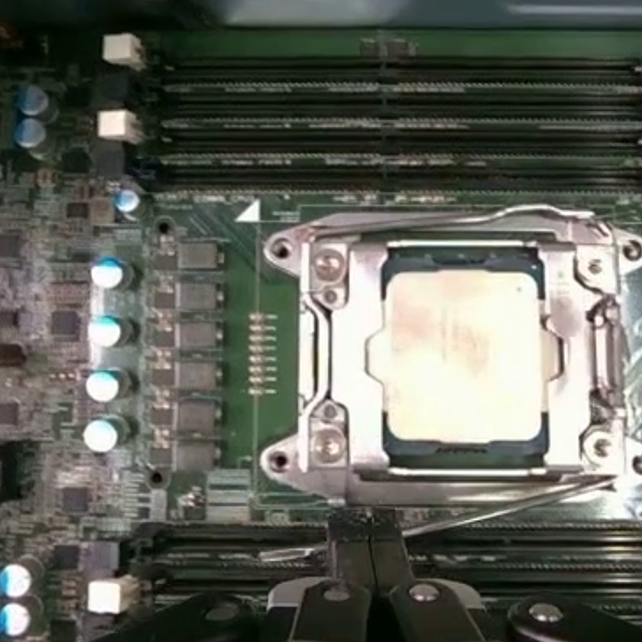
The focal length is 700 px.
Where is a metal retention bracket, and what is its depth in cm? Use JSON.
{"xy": [325, 357], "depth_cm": 18.0}
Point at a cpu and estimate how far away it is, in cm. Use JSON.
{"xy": [462, 357], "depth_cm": 17.7}
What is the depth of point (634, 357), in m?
0.18
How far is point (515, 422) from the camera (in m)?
0.17
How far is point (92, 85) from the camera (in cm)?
19.5
